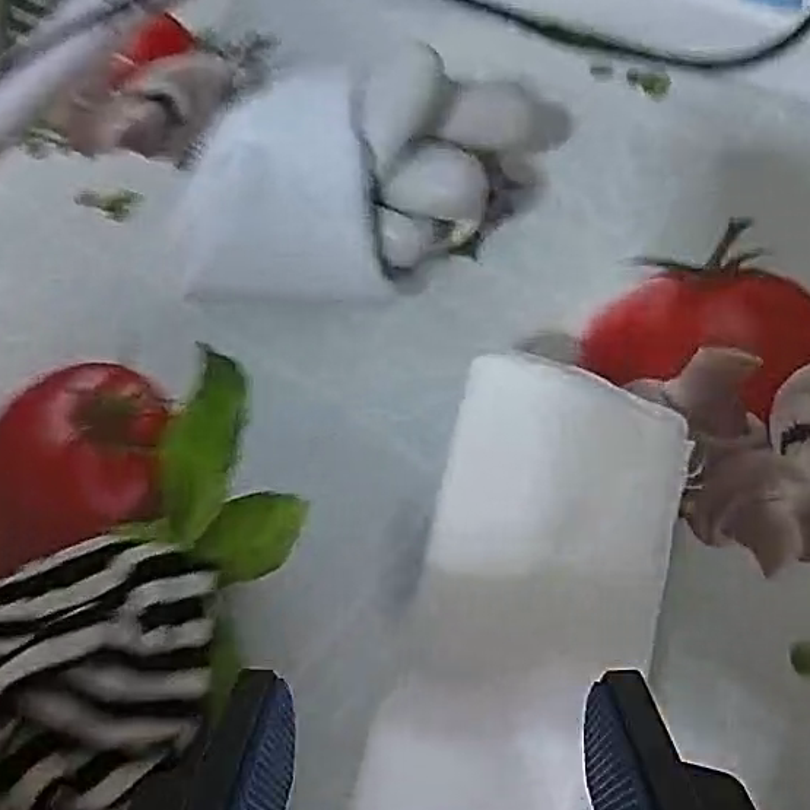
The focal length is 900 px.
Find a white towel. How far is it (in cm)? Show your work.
Location: (537, 596)
Opposite edges: (414, 603), (648, 660)
Size in pixels = √((648 − 414)² + (660 − 603)²) = 241 px
True size ≈ 4.4 cm
Depth = focal length × true size / size in pixels = 900 × 4.4 / 241 = 16.4 cm
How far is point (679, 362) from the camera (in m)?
0.198
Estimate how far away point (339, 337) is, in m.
0.220
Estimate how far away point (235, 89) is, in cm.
27.5
